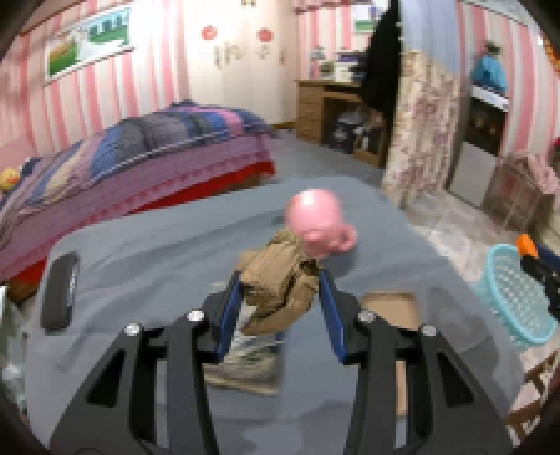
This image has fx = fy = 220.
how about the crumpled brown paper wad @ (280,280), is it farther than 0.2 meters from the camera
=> No
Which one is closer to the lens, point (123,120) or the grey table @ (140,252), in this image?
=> The grey table @ (140,252)
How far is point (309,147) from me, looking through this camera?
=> Approx. 2.20 meters
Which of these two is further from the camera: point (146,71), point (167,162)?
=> Point (146,71)
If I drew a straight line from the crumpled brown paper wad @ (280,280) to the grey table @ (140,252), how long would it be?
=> Approx. 0.28 meters
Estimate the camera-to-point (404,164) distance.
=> Approx. 0.97 meters
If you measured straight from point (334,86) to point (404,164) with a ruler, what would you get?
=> Approx. 1.34 meters
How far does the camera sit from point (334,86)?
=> Approx. 1.80 meters
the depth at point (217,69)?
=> Approx. 1.91 meters
